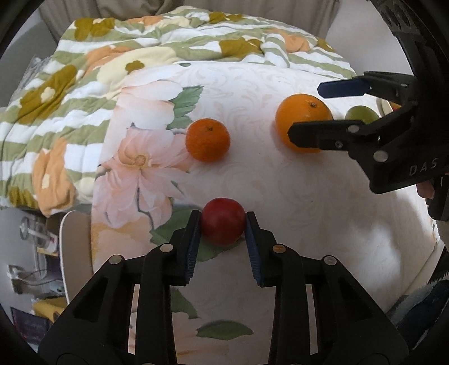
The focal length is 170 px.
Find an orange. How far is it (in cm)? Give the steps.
Location: (208, 141)
Endpoints: (185, 140), (229, 140)
Size in the image = 229 − 185 = 44 px
True size ≈ 3.5 cm
Distance = focal length × true size ÷ size in the image = 170 × 3.5 ÷ 44 = 13.5 cm
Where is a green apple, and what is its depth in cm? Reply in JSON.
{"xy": [362, 113], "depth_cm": 14.7}
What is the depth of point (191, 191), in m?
0.14
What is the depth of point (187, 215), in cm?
12.9
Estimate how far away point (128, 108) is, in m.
0.16
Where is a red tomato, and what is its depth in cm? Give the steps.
Location: (223, 217)
Endpoints: (223, 197), (223, 246)
Size in the image = 246 − 197 = 49 px
True size ≈ 3.2 cm
Distance = focal length × true size ÷ size in the image = 170 × 3.2 ÷ 49 = 11.1 cm
